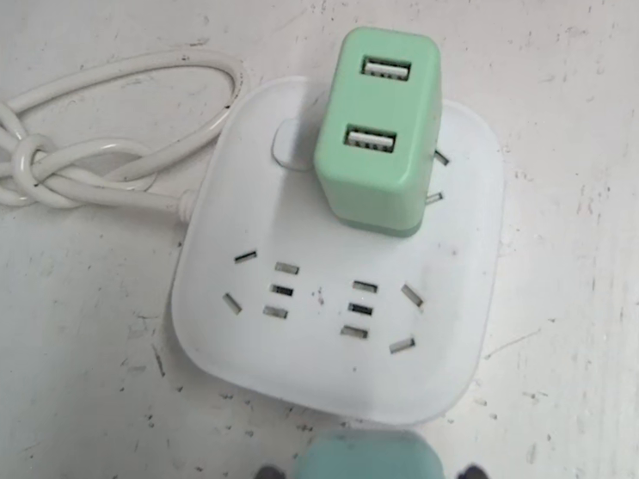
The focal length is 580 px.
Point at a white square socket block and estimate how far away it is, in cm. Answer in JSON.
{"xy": [334, 316], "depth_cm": 17.3}
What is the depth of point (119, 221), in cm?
22.7
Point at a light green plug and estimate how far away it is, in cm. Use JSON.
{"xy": [375, 147], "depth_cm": 14.1}
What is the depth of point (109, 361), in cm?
20.8
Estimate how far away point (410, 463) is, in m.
0.090
